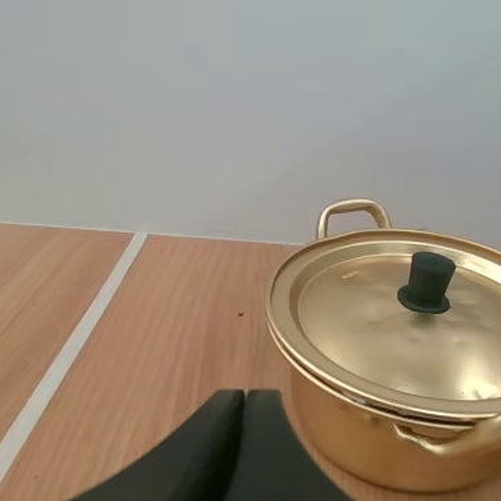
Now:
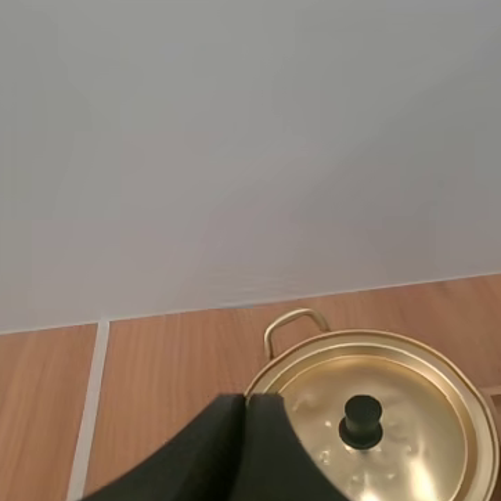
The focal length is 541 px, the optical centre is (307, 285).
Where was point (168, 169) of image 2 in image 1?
[250, 56]
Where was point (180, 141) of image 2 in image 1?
[270, 25]
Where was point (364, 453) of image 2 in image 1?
[426, 316]
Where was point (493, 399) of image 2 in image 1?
out of view
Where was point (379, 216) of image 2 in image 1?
[455, 162]
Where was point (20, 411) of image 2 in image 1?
[29, 284]
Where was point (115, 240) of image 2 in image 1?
[178, 132]
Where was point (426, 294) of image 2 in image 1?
hidden
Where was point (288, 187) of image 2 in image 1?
[367, 104]
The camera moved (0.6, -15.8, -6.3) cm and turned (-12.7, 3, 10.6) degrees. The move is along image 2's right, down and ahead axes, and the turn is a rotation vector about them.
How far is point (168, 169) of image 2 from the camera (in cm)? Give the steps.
Match in image 1: (250, 56)
Lens distortion: small
With the camera's turn undone = (250, 56) rotated by (12.7, -3, -10.6) degrees = (153, -85)
Shift in y = -85 - 169 = -254 px
Pixels from centre = -85 - 285 = -370 px
Depth = (focal length * move down - pixels from centre * move ahead) / shift = (541 * (-15.8) - (-370) * (-6.3)) / (-254) = (-8547.8 - 2331) / (-254) = -10878.8 / (-254) = 42.8 cm
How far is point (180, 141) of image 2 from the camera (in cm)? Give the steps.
Match in image 1: (270, 25)
Lens distortion: small
With the camera's turn undone = (270, 25) rotated by (12.7, -3, -10.6) degrees = (167, -129)
Shift in y = -129 - 141 = -270 px
Pixels from centre = -129 - 285 = -414 px
Depth = (focal length * move down - pixels from centre * move ahead) / shift = (541 * (-15.8) - (-414) * (-6.3)) / (-270) = (-8547.8 - 2608.2) / (-270) = -11156 / (-270) = 41.3 cm
